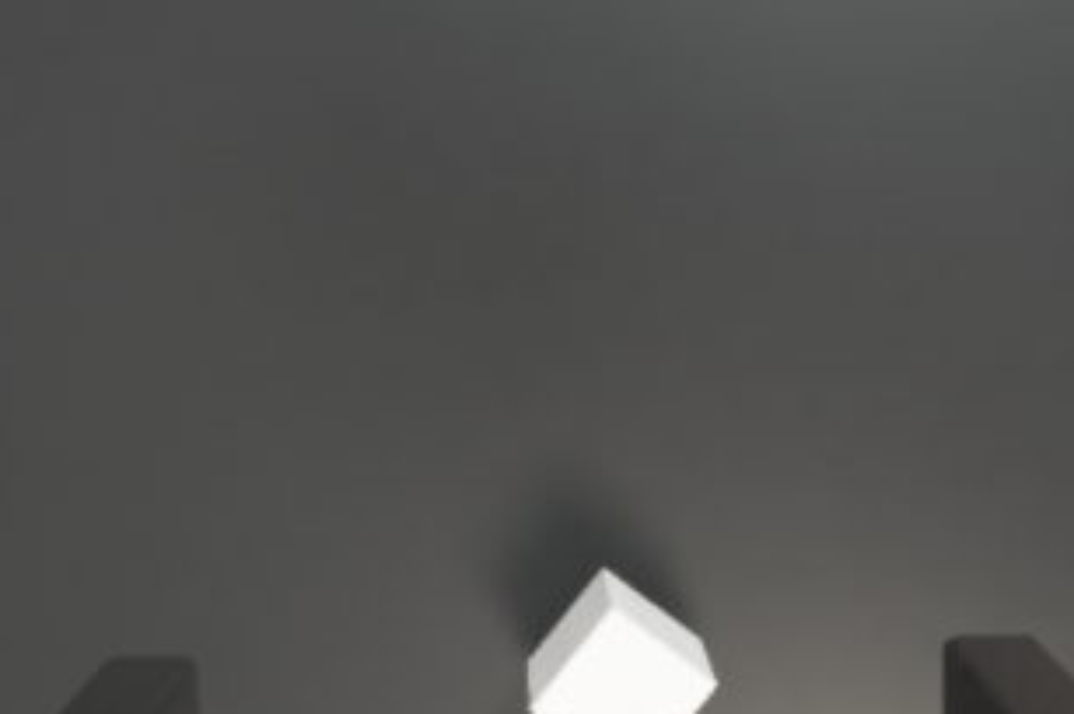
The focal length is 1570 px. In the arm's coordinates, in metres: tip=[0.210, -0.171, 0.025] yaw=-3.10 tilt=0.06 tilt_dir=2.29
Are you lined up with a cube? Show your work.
Cube: pixel (617, 677)
Where the gripper would land: (535, 434)
Gap right in the picture ≈ 0.011 m
Gap up in the picture ≈ -0.037 m
Picture right, in the arm's axes = (cos(yaw), sin(yaw)) = (cos(-3.10), sin(-3.10)) = (-0.999, -0.042)
Picture up, in the arm's axes = (-sin(yaw), cos(yaw)) = (0.042, -0.999)
Move = gap right · picture right + gap up · picture up = 0.011 · (-0.999, -0.042) + (-0.037) · (0.042, -0.999) = (-0.013, 0.037) m
New position = tip + move = (0.210, -0.171) + (-0.013, 0.037) = (0.197, -0.134) m
Length of the move = √((-0.013)² + 0.037²) = 0.039 m
Lined up (within 0.02 m)? 0.039 ≥ 0.02, so no
